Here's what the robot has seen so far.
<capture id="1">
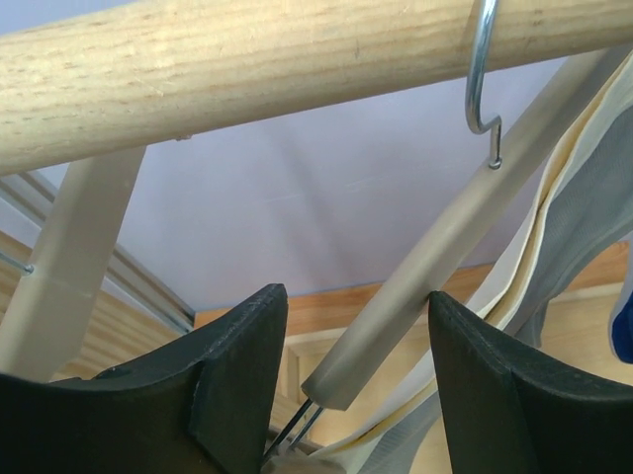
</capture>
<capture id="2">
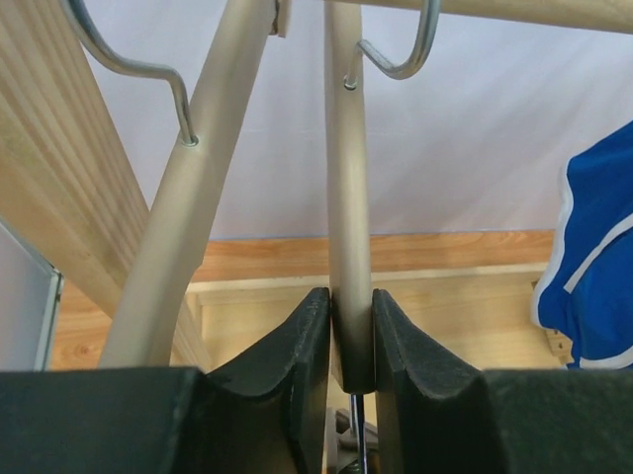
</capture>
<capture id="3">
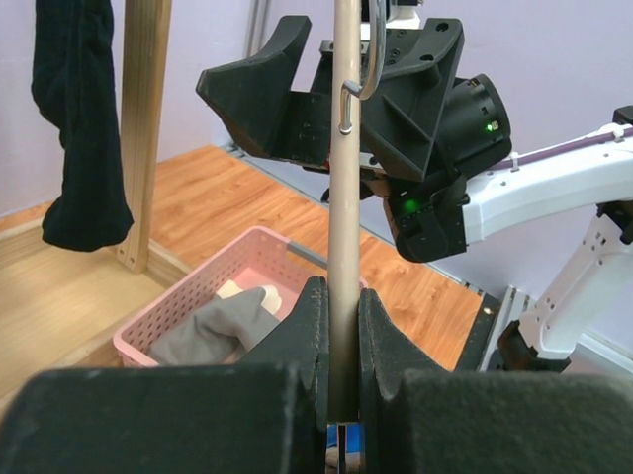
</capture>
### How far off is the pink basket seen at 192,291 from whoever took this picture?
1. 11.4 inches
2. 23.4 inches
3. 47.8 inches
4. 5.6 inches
2

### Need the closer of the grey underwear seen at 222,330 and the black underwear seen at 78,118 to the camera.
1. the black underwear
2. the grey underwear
1

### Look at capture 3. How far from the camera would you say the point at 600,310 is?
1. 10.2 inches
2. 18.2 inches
2

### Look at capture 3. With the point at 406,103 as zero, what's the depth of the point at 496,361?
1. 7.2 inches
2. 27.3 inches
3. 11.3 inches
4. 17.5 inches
4

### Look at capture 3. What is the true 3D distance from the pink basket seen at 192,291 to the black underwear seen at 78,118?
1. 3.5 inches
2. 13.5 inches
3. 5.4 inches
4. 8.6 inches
2

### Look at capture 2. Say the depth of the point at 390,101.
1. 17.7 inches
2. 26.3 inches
1

